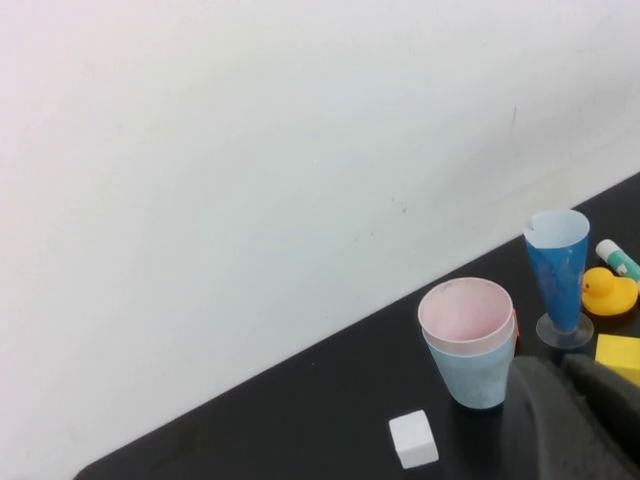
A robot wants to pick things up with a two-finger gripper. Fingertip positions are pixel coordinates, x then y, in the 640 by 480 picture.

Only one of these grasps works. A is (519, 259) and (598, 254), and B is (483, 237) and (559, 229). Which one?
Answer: A

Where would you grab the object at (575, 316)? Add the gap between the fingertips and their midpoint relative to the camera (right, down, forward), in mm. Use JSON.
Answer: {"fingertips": [[514, 259], [603, 251]], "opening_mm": 76, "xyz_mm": [216, 8, 561]}

